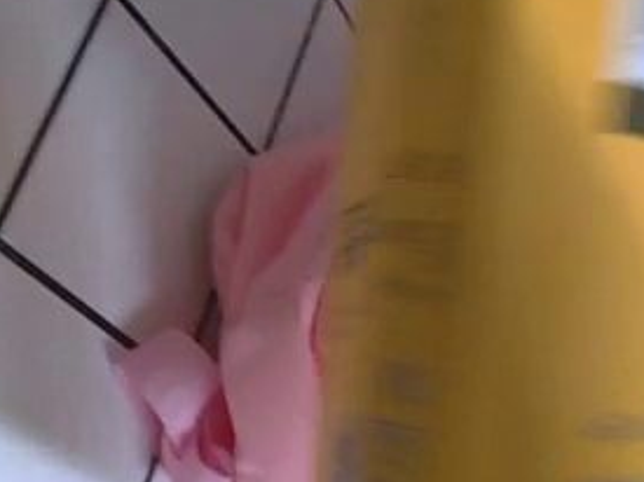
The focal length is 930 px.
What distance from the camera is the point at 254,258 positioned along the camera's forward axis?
324mm

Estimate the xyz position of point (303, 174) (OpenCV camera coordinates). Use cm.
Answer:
(-0.7, -2.4, 33.7)

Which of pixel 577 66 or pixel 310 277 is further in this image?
pixel 310 277

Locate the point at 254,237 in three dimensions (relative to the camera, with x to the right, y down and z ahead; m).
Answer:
(-0.024, -0.001, 0.327)

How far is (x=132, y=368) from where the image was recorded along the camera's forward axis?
0.306 metres

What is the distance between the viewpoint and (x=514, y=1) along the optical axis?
9.0 centimetres

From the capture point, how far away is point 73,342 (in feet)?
0.953

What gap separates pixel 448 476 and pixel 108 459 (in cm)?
23.2

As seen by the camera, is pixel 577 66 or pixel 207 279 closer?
pixel 577 66

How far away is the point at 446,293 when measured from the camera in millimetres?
90

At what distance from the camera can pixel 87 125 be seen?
300 millimetres

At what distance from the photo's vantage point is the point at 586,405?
9.8 cm

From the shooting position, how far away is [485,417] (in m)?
0.092

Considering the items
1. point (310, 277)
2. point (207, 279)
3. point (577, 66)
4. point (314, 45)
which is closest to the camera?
point (577, 66)

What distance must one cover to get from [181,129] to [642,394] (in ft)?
0.853

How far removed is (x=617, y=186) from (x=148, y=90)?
250 mm

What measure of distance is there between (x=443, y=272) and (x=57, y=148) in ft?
0.727

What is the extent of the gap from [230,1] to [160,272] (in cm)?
11.4

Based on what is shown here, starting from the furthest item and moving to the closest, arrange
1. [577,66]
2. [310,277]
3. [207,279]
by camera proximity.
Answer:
[207,279]
[310,277]
[577,66]

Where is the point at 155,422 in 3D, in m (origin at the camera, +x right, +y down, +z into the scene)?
(-0.058, 0.063, 0.315)

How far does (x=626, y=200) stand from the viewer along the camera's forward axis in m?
0.098

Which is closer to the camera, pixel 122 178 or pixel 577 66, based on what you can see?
pixel 577 66
